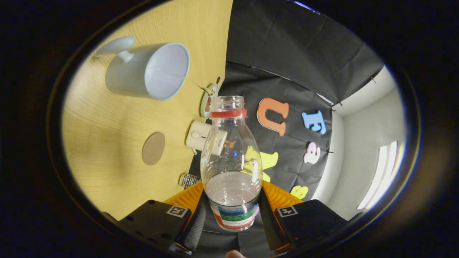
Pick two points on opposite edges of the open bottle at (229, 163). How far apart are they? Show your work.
Real size ~ 5.6 cm
Edges: (200, 164), (261, 162)
Apparent size = sqrt((261 - 200)**2 + (164 - 162)**2) = 61 px
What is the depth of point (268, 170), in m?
0.875
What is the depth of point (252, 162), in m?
0.098
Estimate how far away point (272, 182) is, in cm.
87.5
